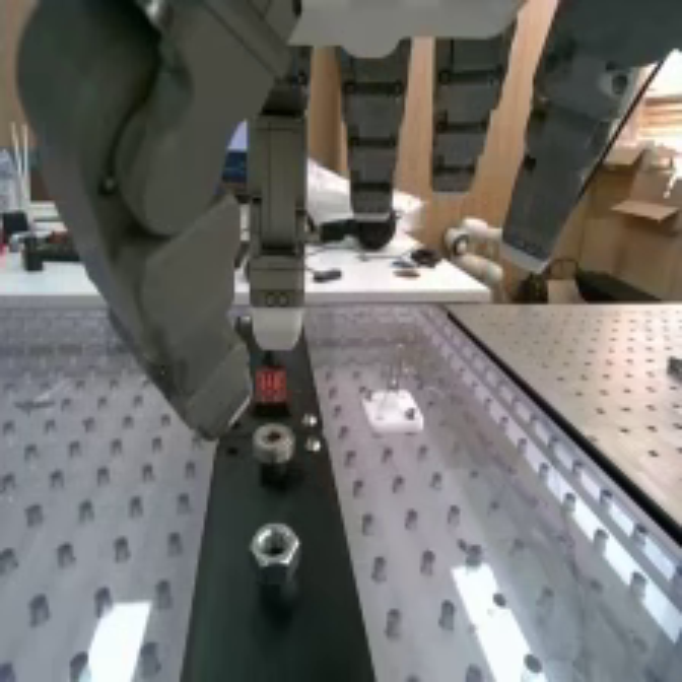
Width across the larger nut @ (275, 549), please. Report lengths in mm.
Roughly 19 mm.
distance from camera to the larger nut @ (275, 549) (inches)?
I'd estimate 7.3 in.
